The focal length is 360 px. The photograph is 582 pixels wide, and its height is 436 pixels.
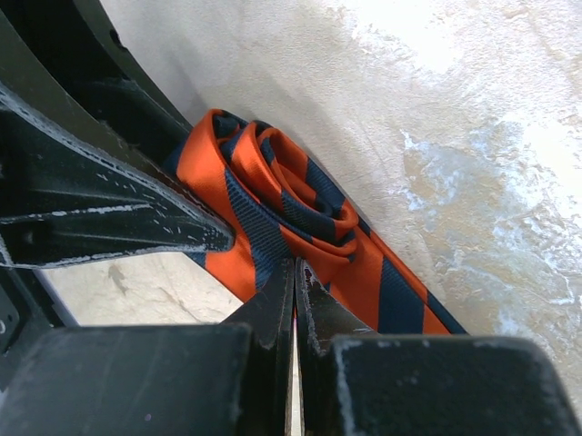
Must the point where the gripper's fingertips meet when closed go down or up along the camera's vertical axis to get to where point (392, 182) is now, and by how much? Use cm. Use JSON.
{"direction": "up", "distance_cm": 3.6}

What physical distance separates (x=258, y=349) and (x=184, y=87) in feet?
0.618

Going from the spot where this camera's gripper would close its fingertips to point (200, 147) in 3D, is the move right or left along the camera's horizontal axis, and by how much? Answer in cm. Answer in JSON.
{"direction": "left", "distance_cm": 3.5}

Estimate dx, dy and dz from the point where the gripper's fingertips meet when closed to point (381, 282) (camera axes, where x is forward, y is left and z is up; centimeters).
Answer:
(0.6, -3.8, -0.8)

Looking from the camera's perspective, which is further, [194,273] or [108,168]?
[194,273]

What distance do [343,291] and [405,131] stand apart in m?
0.073

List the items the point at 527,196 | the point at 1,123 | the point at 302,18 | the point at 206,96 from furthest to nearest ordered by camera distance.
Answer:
the point at 206,96, the point at 302,18, the point at 527,196, the point at 1,123

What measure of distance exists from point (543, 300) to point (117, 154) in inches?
6.41

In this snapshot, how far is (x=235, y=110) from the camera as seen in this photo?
0.183 m

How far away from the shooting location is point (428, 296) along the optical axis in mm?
153

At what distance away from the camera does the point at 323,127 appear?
164 mm

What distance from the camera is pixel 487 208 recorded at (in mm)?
140

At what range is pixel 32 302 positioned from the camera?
0.300 metres

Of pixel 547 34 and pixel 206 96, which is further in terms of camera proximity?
pixel 206 96

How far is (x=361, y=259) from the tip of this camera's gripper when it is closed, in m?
0.030

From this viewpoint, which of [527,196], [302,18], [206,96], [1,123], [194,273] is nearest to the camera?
[1,123]

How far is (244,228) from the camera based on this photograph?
14.1cm

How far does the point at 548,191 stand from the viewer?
0.130 meters

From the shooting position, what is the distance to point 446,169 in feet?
0.473

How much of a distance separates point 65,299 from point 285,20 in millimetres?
268

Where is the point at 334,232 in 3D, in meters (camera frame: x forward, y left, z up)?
(0.146, -0.015, -0.004)

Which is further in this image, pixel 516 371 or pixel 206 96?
pixel 206 96

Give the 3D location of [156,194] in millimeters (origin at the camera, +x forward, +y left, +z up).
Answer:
(129, 51, 10)

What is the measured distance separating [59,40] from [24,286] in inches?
10.27

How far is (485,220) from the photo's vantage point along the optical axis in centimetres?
14.1

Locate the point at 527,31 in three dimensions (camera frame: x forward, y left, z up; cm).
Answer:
(12.5, -8.1, 6.8)

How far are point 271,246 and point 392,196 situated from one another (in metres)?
0.057
